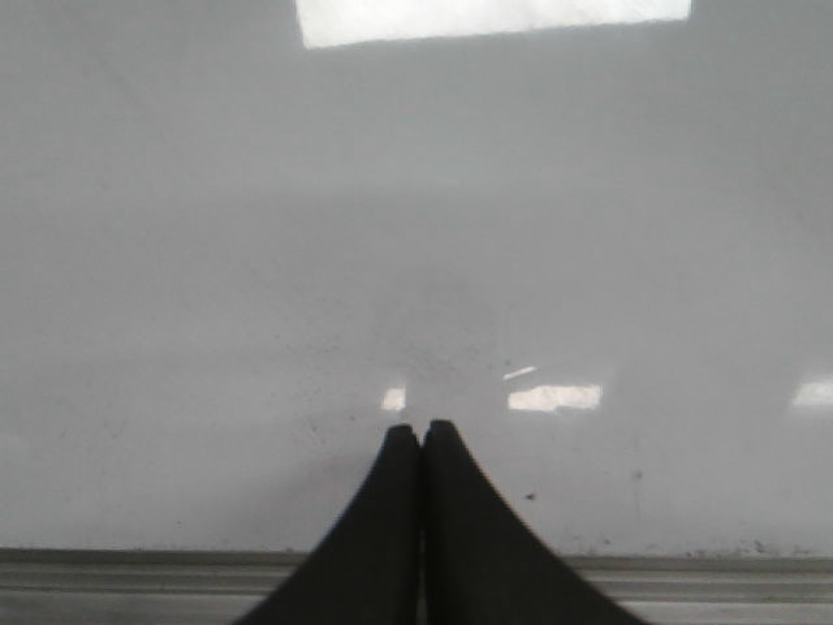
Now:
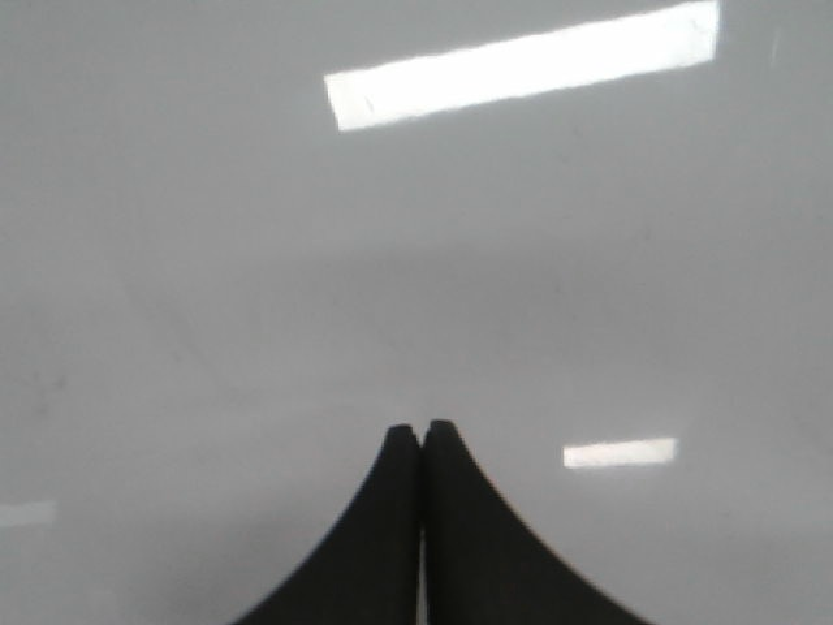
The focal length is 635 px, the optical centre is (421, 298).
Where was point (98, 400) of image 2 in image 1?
out of view
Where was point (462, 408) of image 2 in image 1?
[407, 156]
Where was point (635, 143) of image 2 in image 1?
out of view
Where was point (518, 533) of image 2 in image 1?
on the gripper
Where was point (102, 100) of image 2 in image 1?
out of view
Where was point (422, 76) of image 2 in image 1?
out of view
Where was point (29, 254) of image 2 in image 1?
out of view
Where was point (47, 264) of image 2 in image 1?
out of view
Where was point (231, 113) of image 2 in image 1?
out of view
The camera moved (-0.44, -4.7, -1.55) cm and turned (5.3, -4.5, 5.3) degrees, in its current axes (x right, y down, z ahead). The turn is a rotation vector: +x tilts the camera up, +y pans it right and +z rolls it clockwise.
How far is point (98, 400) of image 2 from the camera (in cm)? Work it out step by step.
Match in image 1: out of view, so can't triangulate
Estimated depth ≈ 17.7 cm
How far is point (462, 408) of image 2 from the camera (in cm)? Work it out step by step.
Match in image 1: (407, 156)
Lens distortion: small
Corrected for the turn = (407, 156) rotated by (-5.3, 4.5, -5.3) degrees = (447, 216)
Disparity in y = 216 - 408 = -192 px
Pixels from centre = 216 - 298 = -82 px
Depth = (focal length · move down - pixels from centre · move ahead) / disparity = (635 · (-4.7) - (-82) · (-1.55)) / (-192) = (-2984.5 - 127.1) / (-192) = -3111.6 / (-192) = 16.2 cm
